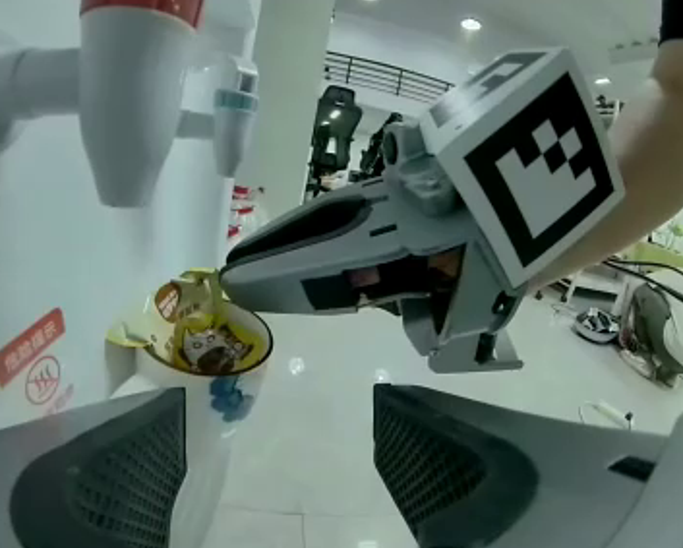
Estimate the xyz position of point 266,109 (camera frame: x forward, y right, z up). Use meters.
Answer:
(1.167, -0.321, 0.748)

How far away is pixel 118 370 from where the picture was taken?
12.8cm

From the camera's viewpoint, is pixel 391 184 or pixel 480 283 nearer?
pixel 480 283

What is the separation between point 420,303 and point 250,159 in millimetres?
1281

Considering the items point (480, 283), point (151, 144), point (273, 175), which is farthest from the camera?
point (273, 175)

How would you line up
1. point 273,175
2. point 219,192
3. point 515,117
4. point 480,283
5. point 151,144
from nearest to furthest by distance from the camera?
point 151,144
point 515,117
point 480,283
point 219,192
point 273,175

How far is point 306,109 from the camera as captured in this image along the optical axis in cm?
120.6

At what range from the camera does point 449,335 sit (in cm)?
13.5

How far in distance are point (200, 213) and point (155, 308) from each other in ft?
0.35

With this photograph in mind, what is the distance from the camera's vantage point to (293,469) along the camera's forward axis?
63.7 centimetres

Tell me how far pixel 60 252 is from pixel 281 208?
131.3cm

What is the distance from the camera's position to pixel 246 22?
16.2 cm

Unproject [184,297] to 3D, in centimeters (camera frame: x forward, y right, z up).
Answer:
(15.2, -8.9, -1.5)

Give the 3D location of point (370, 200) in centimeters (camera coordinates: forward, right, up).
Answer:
(16.8, 1.7, 4.2)

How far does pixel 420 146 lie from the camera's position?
0.14m

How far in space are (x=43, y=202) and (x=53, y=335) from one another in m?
0.05

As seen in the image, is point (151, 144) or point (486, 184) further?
point (486, 184)

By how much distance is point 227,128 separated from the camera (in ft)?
0.46

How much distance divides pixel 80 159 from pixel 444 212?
0.15 m

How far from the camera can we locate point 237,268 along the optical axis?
0.512 ft

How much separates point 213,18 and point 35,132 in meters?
0.17

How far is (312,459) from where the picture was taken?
0.68m

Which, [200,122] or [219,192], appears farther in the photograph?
[219,192]
